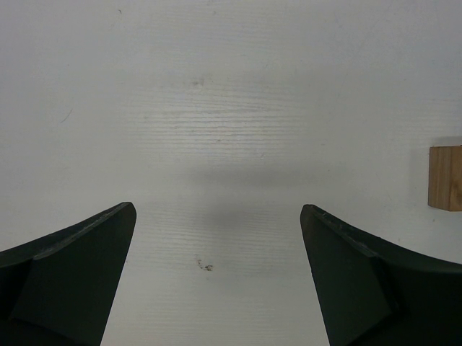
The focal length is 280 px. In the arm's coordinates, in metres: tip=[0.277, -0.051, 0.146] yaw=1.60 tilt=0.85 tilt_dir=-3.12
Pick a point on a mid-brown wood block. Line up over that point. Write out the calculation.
Mid-brown wood block: pixel (445, 176)
Spot straight below the gripper: (221, 189)
Gap right in the picture ~ 0.202 m
Gap up in the picture ~ 0.014 m
Picture right, in the arm's axes = (cos(yaw), sin(yaw)) = (cos(1.60), sin(1.60)) = (-0.029, 1.000)
Picture up, in the arm's axes = (-sin(yaw), cos(yaw)) = (-1.000, -0.029)
Move = gap right * picture right + gap up * picture up = 0.202 * (-0.029, 1.000) + 0.014 * (-1.000, -0.029) = (-0.020, 0.202) m
Goal = tip + move = (0.277, -0.051) + (-0.020, 0.202) = (0.257, 0.151) m
Distance to move = sqrt((-0.020)**2 + 0.202**2) = 0.203 m
Lined up to begin with (within 0.02 m)? 0.203 >= 0.02, so no
